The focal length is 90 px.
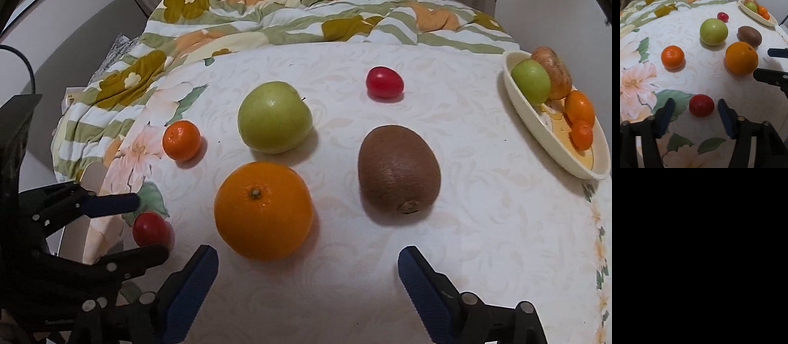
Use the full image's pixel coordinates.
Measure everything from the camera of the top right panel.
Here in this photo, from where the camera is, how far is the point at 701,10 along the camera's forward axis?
23.0 centimetres

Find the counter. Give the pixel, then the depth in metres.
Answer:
[712,77], 0.152 metres

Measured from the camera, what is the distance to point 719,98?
0.464 feet

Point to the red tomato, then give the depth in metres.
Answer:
(701, 105), 0.110 metres

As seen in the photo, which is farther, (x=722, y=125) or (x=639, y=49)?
(x=639, y=49)

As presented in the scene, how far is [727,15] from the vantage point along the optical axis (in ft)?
0.661

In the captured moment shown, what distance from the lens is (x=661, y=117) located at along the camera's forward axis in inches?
3.00

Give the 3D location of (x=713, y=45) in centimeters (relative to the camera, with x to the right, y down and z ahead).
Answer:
(1.9, -7.0, 16.0)

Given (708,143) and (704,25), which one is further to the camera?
(704,25)

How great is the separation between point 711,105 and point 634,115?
0.389 feet

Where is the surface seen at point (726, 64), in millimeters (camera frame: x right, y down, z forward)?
(41, -35, 164)

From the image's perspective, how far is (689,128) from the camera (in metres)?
0.120

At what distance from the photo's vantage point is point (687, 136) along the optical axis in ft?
0.379

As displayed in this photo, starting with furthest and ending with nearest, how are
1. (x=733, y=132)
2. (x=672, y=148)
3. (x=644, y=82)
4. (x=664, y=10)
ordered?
(x=664, y=10), (x=644, y=82), (x=672, y=148), (x=733, y=132)

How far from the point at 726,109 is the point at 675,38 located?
16.7 centimetres

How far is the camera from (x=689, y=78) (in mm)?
146

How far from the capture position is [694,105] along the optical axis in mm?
110

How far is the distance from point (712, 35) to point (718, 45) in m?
0.041

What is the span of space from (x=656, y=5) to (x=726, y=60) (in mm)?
850
